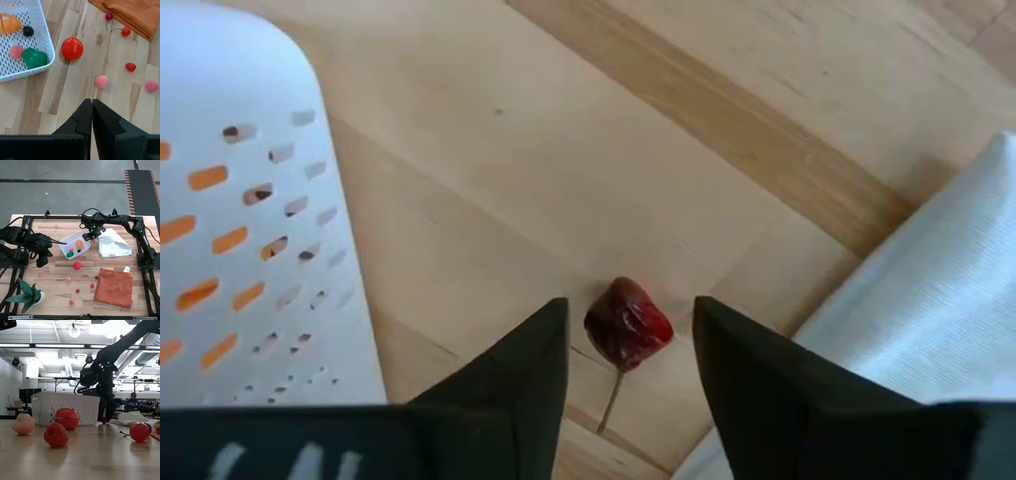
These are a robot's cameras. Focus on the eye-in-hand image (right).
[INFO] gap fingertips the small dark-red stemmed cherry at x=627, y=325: 9 mm
